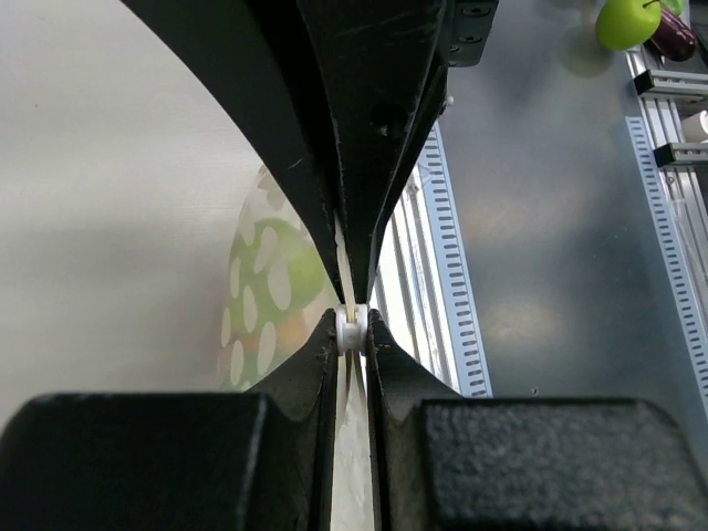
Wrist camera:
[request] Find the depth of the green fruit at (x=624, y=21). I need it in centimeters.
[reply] 61.2 cm.
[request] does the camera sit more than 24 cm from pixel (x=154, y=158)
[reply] Yes.
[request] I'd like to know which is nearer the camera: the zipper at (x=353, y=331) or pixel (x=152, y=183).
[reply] The zipper at (x=353, y=331).
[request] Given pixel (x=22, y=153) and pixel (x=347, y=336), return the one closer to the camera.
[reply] Pixel (x=347, y=336).
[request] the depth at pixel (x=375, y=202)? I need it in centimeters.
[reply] 11.2 cm.
